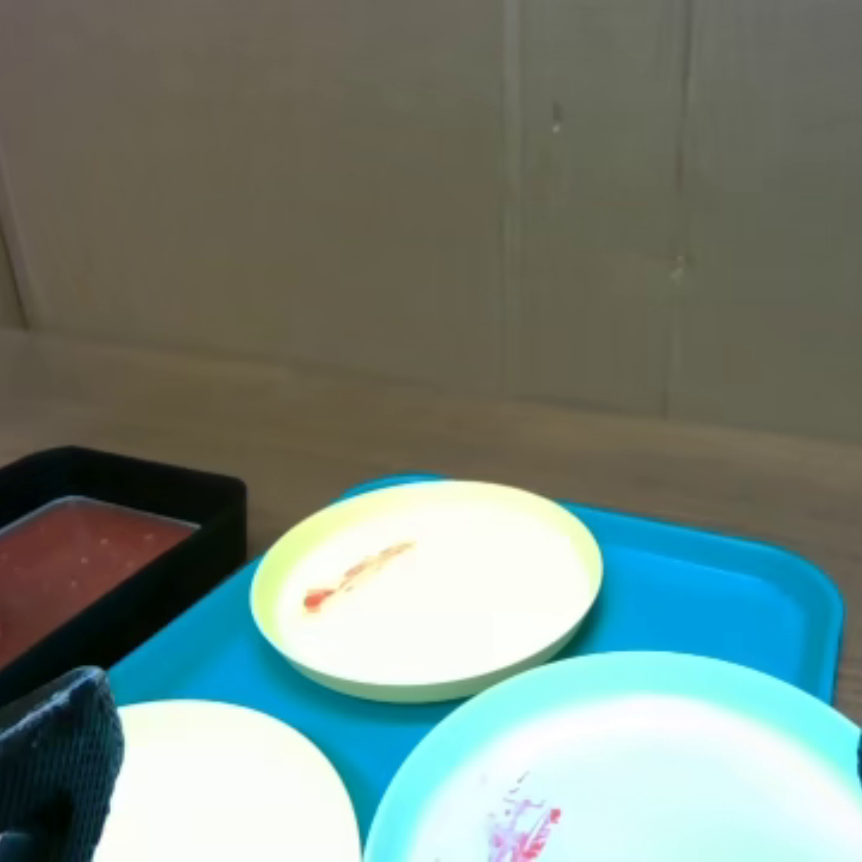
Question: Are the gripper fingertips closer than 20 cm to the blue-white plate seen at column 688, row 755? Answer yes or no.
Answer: No

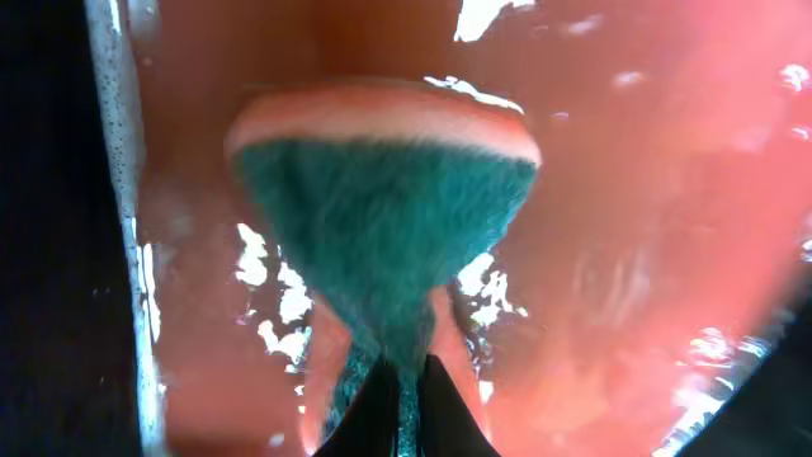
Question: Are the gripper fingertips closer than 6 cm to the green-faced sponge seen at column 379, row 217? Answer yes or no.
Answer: Yes

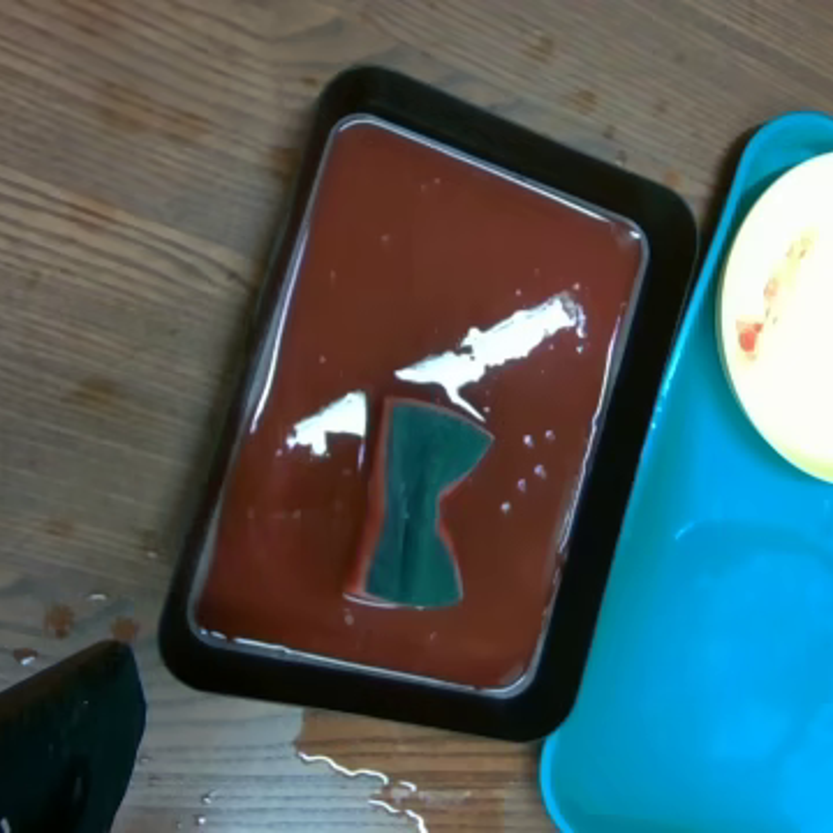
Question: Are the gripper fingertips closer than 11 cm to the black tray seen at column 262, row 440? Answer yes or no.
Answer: No

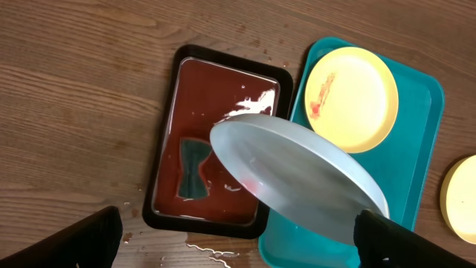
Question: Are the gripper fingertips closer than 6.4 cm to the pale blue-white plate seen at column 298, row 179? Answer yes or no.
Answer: No

